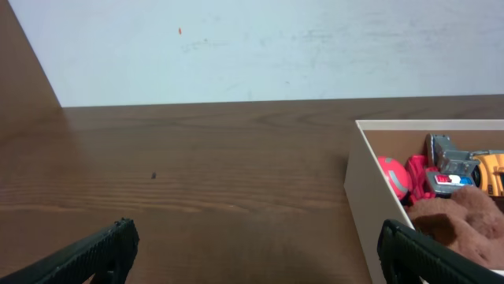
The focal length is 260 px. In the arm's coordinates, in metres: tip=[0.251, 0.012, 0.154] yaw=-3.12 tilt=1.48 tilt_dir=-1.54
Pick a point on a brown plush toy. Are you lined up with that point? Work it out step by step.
Brown plush toy: at (478, 221)
Going straight down, the gripper lands: below the picture
Offset right in the picture: about 0.163 m
Offset up in the picture: about 0.066 m
Picture right, in the arm's axes = (cos(yaw), sin(yaw)) = (cos(-3.12), sin(-3.12)) = (-1.000, -0.022)
Picture up, in the arm's axes = (-sin(yaw), cos(yaw)) = (0.022, -1.000)
Move = offset right * picture right + offset up * picture up = 0.163 * (-1.000, -0.022) + 0.066 * (0.022, -1.000) = (-0.162, -0.070) m
New position = tip + move = (0.251, 0.012) + (-0.162, -0.070) = (0.089, -0.058) m
Distance to move = sqrt((-0.162)^2 + (-0.070)^2) = 0.176 m
Lined up (within 0.02 m)? 0.176 >= 0.02, so no
